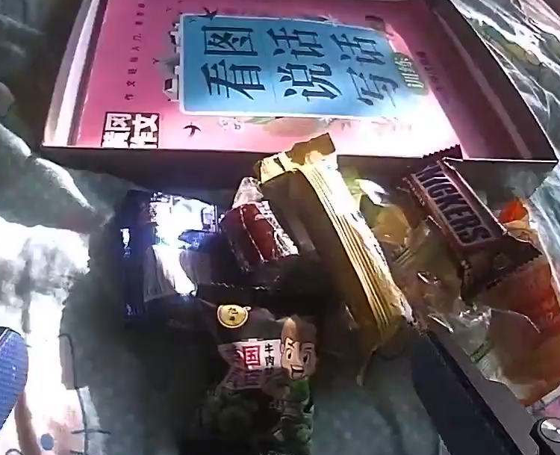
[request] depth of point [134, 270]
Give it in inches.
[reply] about 7.1 in
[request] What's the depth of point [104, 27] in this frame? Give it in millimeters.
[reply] about 287 mm
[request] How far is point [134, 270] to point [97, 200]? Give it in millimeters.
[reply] about 41 mm
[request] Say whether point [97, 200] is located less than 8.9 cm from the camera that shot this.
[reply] no
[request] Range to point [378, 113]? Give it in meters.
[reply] about 0.287 m
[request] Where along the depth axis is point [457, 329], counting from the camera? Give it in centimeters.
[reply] about 18.7 cm
